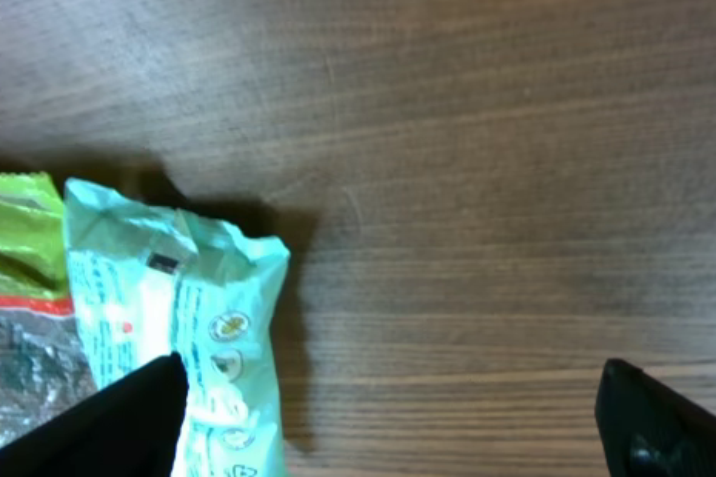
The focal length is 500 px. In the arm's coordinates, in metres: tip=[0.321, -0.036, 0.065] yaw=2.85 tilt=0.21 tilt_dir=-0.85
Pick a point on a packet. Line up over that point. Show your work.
Packet: at (174, 279)
Spot straight below the gripper: (433, 231)
Error right in the image ≈ -0.077 m
Error up in the image ≈ -0.011 m
Image right, in the arm's axes = (cos(yaw), sin(yaw)) = (cos(2.85), sin(2.85)) = (-0.958, 0.287)
Image up, in the arm's axes = (-sin(yaw), cos(yaw)) = (-0.287, -0.958)
Move = error right × image right + error up × image up = -0.077 × (-0.958, 0.287) + (-0.011) × (-0.287, -0.958) = (0.077, -0.012) m
Goal = tip + move = (0.321, -0.036) + (0.077, -0.012) = (0.398, -0.048) m
Length of the move = √(0.077² + (-0.012)²) = 0.078 m
Lined up before moving (within 0.02 m)? 0.078 ≥ 0.02, so no
